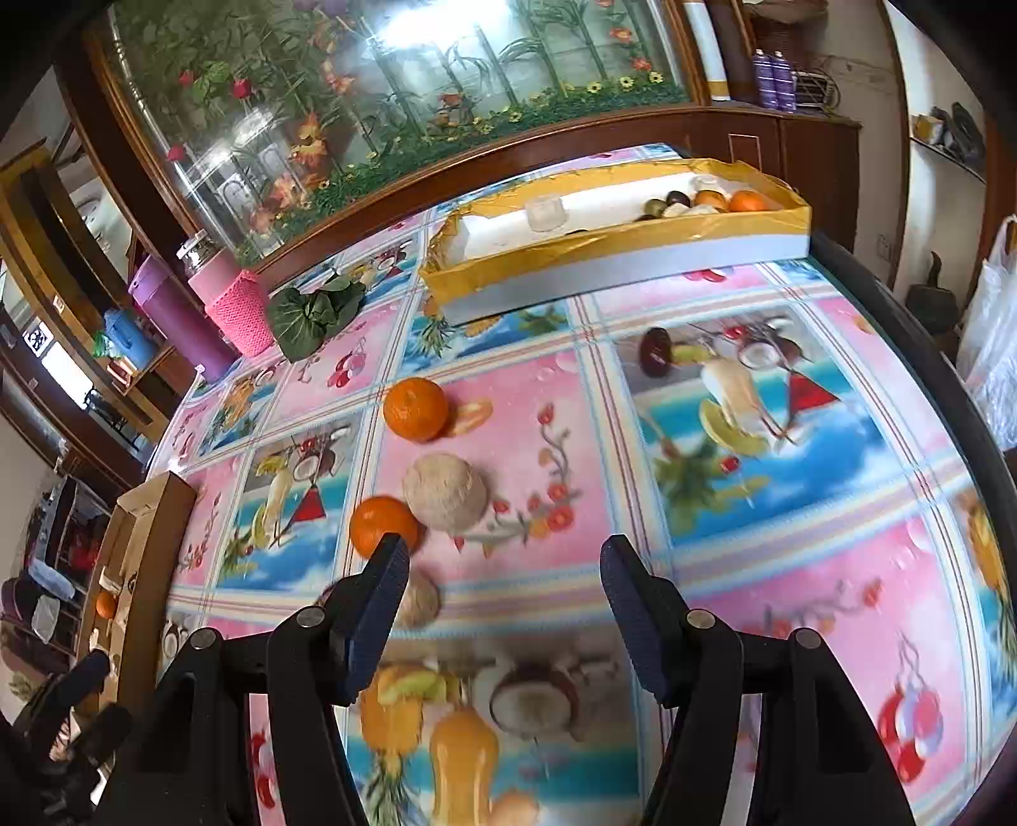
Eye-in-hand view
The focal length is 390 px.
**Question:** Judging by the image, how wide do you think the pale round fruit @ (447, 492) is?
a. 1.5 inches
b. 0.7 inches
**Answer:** a

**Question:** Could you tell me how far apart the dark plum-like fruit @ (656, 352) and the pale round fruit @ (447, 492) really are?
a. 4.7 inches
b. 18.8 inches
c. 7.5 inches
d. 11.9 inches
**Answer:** a

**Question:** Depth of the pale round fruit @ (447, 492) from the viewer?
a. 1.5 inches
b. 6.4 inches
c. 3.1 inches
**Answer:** b

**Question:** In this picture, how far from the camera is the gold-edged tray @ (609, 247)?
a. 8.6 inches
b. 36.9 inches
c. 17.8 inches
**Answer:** a

